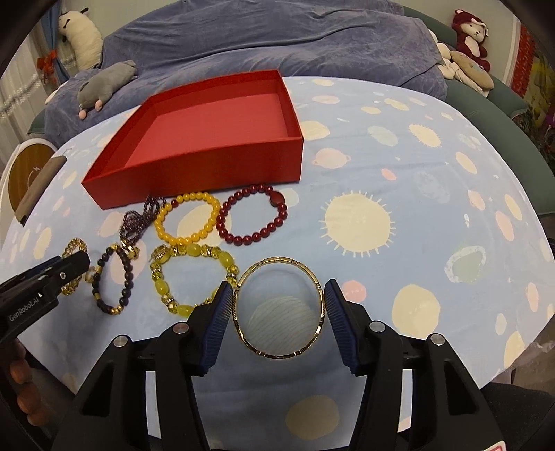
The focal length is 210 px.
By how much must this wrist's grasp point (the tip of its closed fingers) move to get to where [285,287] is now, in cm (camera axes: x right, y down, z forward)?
(0.4, 0.2, 2.1)

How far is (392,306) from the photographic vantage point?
0.137 meters

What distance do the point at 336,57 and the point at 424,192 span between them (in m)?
0.864

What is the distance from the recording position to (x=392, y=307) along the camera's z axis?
136 millimetres

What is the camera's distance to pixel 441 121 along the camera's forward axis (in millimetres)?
296

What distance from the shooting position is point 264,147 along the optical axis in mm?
162

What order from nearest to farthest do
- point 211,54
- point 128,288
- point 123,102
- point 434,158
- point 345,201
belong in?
point 128,288
point 345,201
point 434,158
point 123,102
point 211,54

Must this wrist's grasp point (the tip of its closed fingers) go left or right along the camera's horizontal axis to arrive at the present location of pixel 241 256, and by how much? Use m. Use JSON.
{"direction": "left", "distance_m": 0.030}

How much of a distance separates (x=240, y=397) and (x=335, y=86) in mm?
493

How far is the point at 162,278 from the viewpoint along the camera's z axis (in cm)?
15.5

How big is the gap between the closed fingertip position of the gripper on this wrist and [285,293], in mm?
21

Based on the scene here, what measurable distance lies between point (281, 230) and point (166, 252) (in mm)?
100

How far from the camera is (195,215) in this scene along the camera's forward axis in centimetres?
19.0

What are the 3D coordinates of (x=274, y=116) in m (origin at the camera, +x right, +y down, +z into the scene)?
(-0.005, -0.165, 0.272)

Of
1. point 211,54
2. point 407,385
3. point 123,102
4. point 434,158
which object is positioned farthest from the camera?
point 211,54

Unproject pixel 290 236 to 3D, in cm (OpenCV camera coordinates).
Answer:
(0.9, 0.2, 17.3)

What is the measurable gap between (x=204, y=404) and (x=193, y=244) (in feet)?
0.412

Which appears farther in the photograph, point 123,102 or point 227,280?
point 123,102

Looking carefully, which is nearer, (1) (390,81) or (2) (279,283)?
(2) (279,283)

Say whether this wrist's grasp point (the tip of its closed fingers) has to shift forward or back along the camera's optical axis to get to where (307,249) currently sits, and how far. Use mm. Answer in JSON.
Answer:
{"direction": "forward", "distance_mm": 37}

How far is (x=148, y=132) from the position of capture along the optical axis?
287 mm

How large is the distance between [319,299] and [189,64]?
1.194 meters

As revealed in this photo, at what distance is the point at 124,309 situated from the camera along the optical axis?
0.455ft

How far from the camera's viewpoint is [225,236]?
170 millimetres

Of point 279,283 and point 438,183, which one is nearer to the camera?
point 279,283

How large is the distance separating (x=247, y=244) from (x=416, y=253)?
0.145 metres

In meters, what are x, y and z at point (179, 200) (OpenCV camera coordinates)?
(-0.099, -0.033, 0.196)
